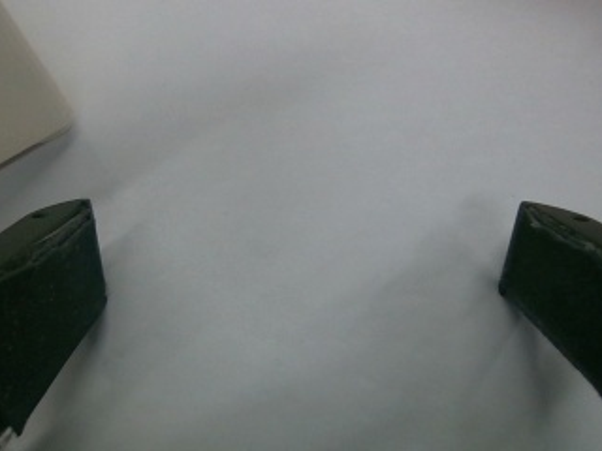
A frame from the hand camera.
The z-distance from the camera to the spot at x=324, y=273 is 10 cm.
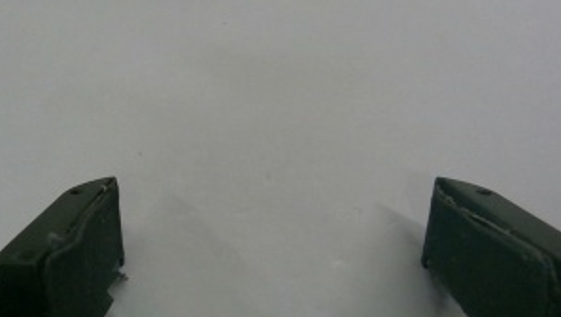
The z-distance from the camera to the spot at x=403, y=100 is 13 cm.
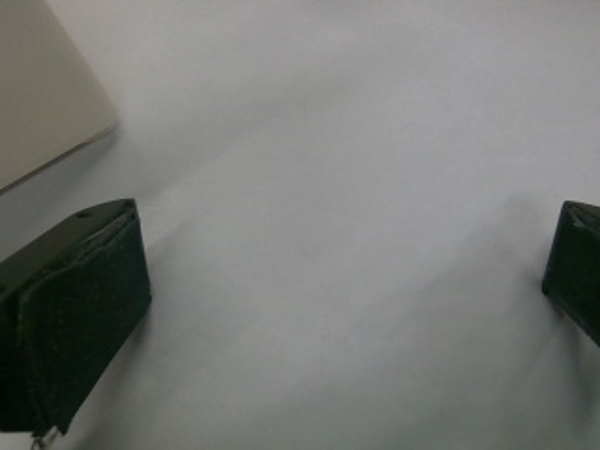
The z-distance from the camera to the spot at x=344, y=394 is 9 cm.
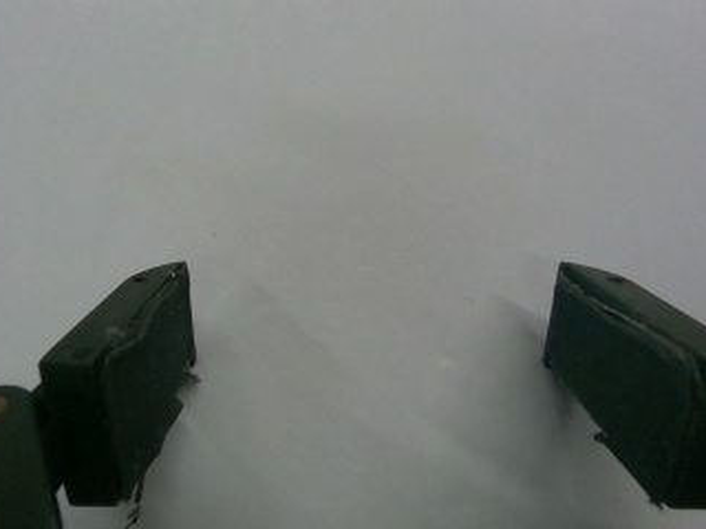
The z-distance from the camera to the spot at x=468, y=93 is 15 cm.
